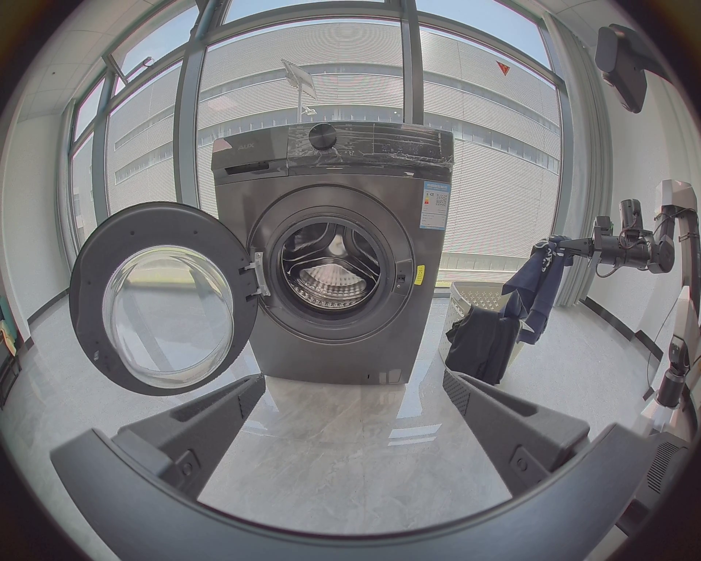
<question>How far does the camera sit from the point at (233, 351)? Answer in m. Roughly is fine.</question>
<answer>0.45 m</answer>
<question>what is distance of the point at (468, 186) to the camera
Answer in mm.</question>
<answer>1068 mm</answer>
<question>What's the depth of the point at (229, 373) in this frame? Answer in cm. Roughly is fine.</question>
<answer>69 cm</answer>
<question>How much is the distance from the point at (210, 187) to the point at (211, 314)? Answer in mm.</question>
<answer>1224 mm</answer>
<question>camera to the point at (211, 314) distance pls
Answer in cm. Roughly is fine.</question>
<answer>37 cm</answer>
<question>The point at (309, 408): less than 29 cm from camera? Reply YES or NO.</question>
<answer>NO</answer>
